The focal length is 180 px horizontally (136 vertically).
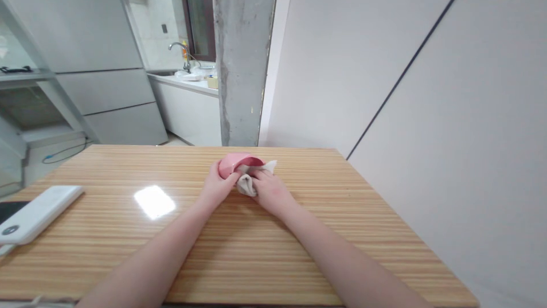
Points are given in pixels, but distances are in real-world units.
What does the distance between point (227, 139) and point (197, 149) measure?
0.419 m

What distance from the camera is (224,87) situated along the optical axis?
2.405ft

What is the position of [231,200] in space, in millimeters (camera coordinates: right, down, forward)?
(-100, 142, 409)

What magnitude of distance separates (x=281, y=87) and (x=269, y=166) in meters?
0.430

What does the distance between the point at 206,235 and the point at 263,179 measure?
173mm

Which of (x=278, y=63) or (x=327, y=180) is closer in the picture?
(x=327, y=180)

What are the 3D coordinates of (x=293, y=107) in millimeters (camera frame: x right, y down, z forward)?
(69, -231, 671)

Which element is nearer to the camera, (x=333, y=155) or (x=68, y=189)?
(x=68, y=189)

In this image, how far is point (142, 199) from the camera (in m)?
0.378

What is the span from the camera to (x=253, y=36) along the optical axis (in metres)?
0.521

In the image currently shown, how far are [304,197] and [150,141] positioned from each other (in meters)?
1.581

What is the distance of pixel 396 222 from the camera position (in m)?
0.440

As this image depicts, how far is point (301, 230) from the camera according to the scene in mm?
329

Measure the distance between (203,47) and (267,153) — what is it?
191.7cm

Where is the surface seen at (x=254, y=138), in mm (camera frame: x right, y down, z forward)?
(-93, -99, 841)

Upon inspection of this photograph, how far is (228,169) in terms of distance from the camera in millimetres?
368

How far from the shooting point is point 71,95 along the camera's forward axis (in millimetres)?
880

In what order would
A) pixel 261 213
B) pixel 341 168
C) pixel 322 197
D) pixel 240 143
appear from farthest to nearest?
pixel 240 143 > pixel 341 168 > pixel 322 197 > pixel 261 213

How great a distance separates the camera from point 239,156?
38.8 cm

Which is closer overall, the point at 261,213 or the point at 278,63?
the point at 261,213

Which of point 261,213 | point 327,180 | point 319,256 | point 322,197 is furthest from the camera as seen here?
point 327,180

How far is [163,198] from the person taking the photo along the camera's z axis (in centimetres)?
39.2

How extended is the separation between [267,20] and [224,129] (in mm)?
621
